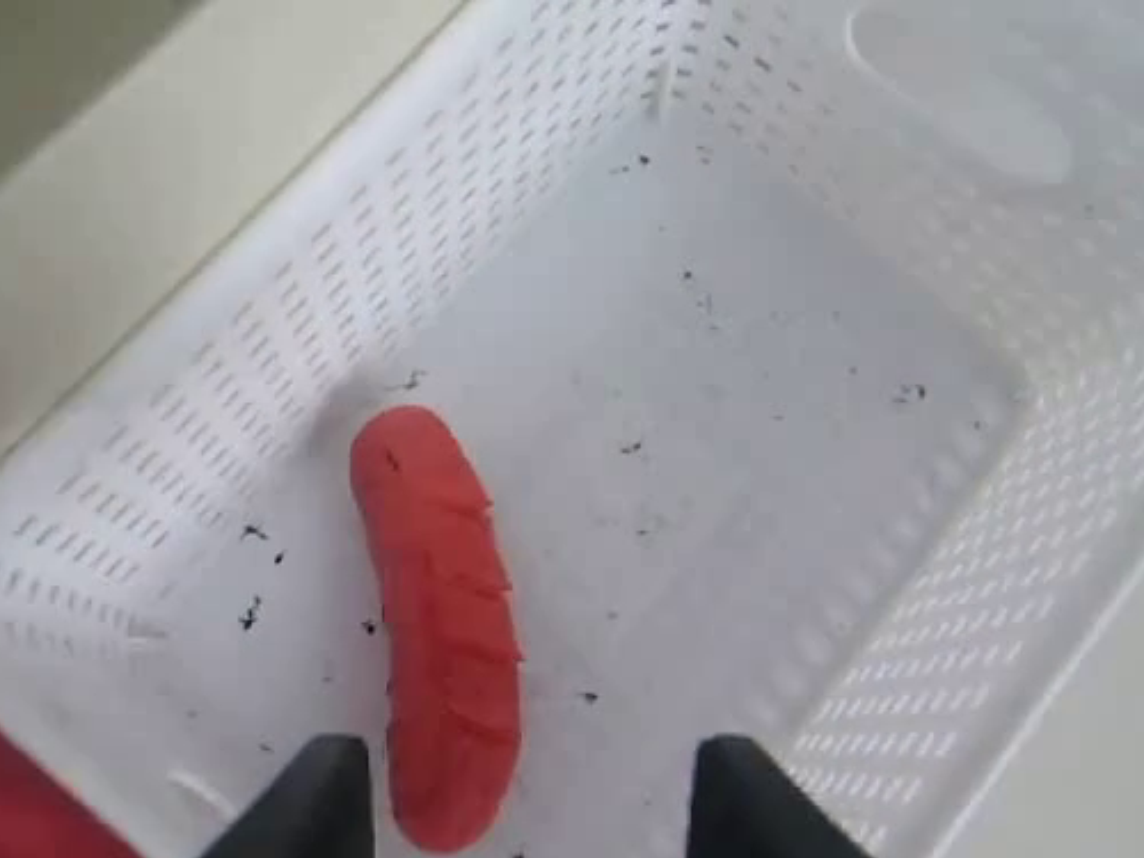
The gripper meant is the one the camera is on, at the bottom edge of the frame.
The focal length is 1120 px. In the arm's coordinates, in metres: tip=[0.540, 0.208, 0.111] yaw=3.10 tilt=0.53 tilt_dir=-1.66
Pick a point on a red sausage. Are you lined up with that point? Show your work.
Red sausage: pixel (442, 621)
Where the gripper would land: (505, 764)
Offset right in the picture ≈ -0.014 m
Offset up in the picture ≈ 0.028 m
Picture right, in the arm's axes = (cos(yaw), sin(yaw)) = (cos(3.10), sin(3.10)) = (-0.999, 0.042)
Picture up, in the arm's axes = (-sin(yaw), cos(yaw)) = (-0.042, -0.999)
Move = offset right × picture right + offset up × picture up = -0.014 × (-0.999, 0.042) + 0.028 × (-0.042, -0.999) = (0.013, -0.029) m
Goal = tip + move = (0.540, 0.208) + (0.013, -0.029) = (0.553, 0.179) m
Length of the move = √(0.013² + (-0.029)²) = 0.032 m
Lined up (within 0.02 m)? 0.032 ≥ 0.02, so no
